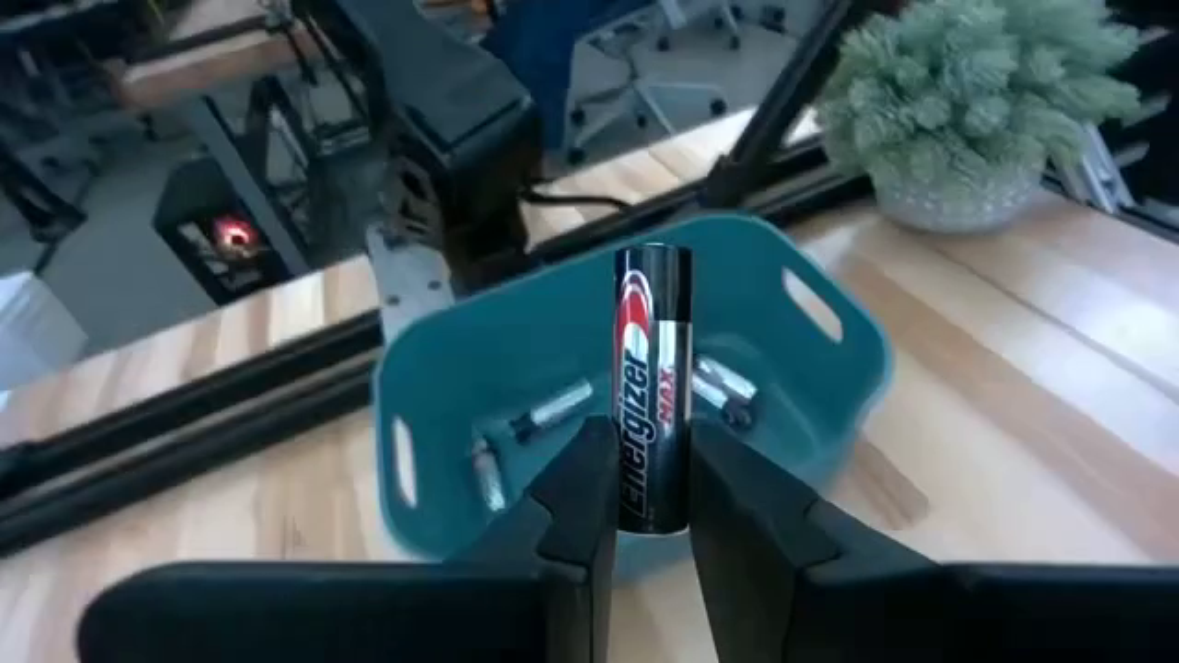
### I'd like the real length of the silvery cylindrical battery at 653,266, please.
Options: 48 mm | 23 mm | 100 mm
48 mm

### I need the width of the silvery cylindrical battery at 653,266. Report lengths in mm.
13 mm

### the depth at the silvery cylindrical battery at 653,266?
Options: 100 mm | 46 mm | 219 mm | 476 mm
100 mm

